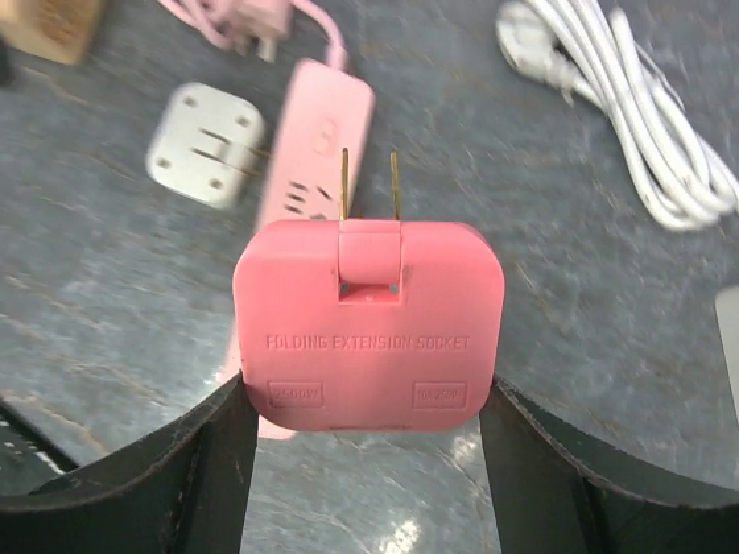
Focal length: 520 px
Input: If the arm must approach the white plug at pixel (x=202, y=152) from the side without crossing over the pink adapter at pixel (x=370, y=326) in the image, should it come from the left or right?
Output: Left.
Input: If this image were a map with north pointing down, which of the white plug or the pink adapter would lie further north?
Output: The pink adapter.
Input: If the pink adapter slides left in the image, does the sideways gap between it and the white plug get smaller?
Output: Yes.
